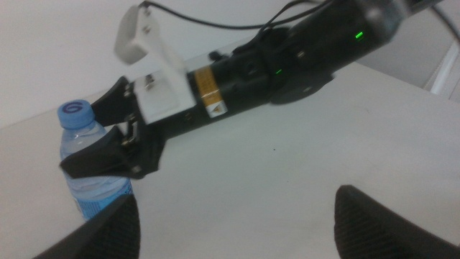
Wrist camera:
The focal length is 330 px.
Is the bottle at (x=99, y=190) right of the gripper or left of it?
Left.

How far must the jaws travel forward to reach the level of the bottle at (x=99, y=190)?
210 mm.

